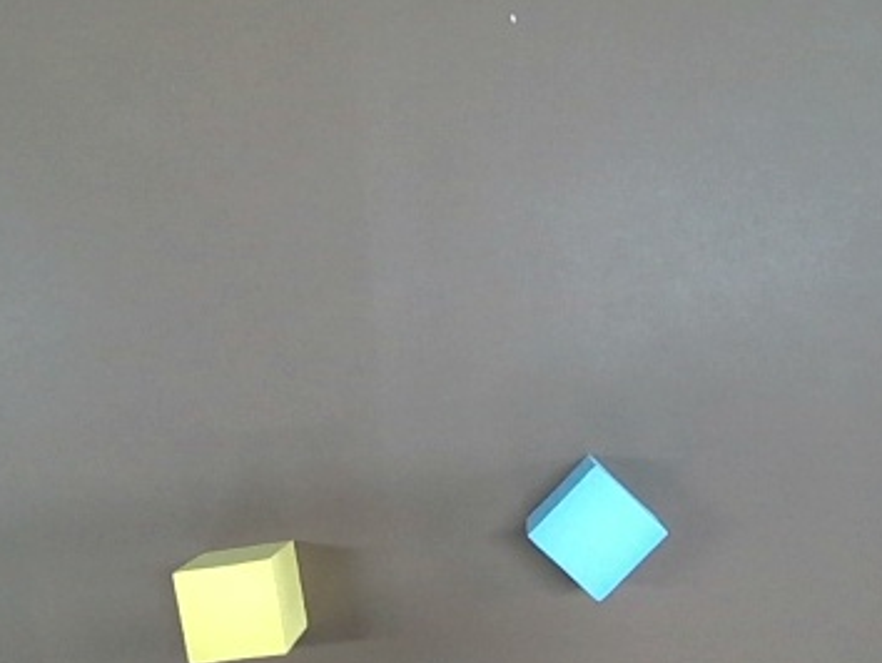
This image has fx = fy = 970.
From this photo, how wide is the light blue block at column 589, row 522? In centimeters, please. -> Around 6.6 centimeters across.
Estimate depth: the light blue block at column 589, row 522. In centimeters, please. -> 57.7 centimeters.
